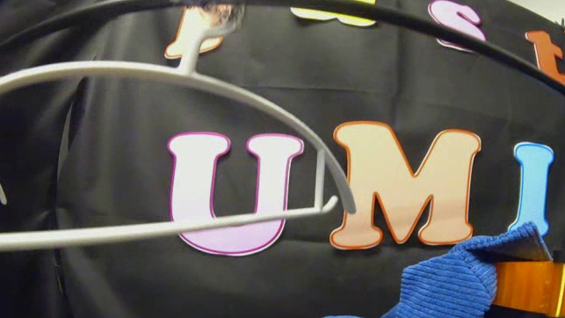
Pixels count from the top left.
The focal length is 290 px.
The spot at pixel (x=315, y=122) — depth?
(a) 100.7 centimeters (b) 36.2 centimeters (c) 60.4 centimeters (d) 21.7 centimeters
(c)
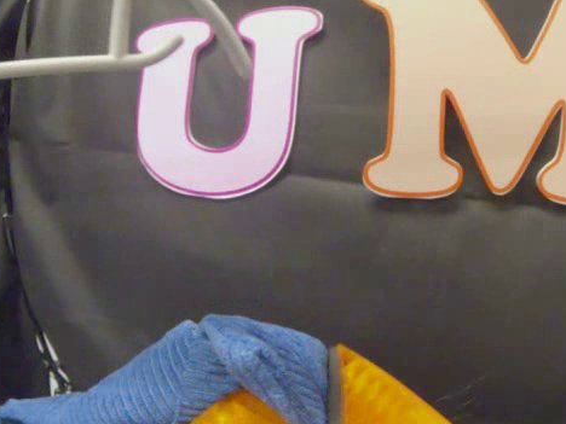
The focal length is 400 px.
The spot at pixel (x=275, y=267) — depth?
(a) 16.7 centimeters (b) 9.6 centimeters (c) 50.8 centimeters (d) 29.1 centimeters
(c)
